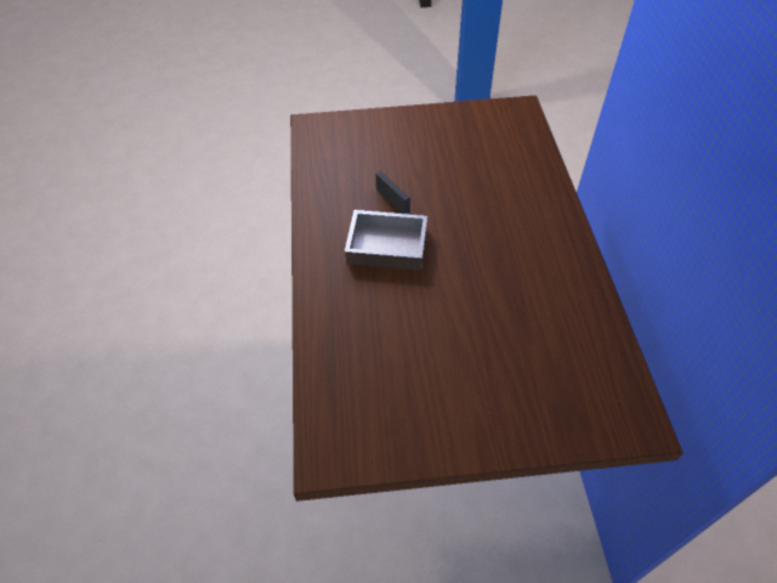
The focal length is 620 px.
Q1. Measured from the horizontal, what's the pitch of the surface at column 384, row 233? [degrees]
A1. approx. 0°

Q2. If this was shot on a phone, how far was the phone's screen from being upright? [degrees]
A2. approx. 53°

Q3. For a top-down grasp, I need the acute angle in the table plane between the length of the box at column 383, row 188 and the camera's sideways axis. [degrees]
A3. approx. 53°

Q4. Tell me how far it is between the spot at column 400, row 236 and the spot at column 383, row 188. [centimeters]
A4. approx. 11 centimeters

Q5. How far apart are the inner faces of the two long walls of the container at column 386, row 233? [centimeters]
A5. approx. 8 centimeters

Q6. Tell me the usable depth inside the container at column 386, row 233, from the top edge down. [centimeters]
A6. approx. 3 centimeters

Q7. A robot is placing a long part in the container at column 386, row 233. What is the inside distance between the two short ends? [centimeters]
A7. approx. 12 centimeters

